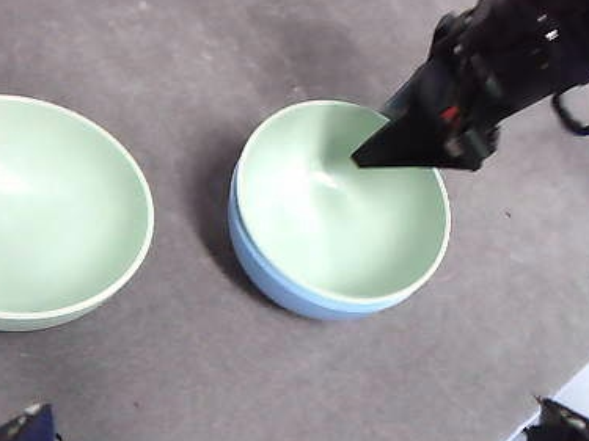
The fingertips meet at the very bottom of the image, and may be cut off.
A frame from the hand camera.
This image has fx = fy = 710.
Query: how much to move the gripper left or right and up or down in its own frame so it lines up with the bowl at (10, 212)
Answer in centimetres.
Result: left 16.3, then down 3.3
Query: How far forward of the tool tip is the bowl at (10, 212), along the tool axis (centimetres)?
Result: 28.3
